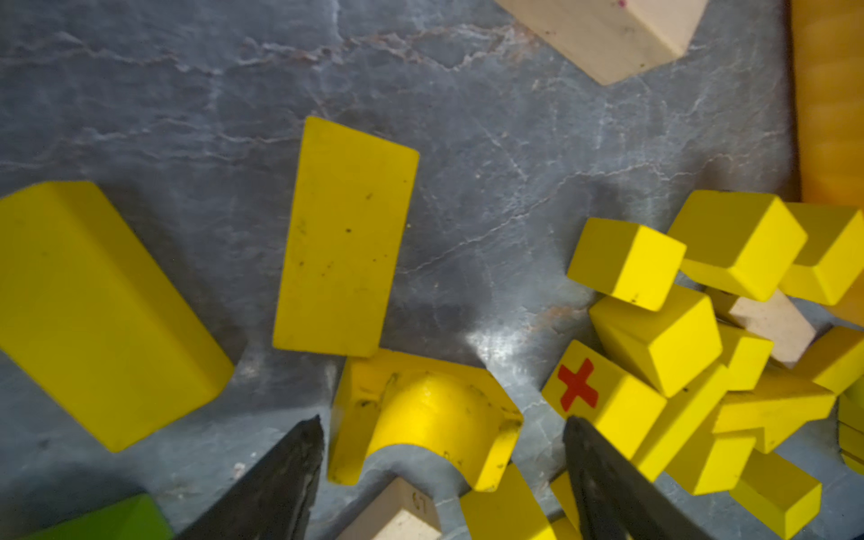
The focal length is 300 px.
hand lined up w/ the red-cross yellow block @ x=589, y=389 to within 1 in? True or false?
false
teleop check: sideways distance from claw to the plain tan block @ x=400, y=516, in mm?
left: 13 mm
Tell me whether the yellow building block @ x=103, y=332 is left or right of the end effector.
left
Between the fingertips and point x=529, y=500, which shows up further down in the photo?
point x=529, y=500
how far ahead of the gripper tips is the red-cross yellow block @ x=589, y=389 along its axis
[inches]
0.9 in
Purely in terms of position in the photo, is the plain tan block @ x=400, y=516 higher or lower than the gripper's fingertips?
lower
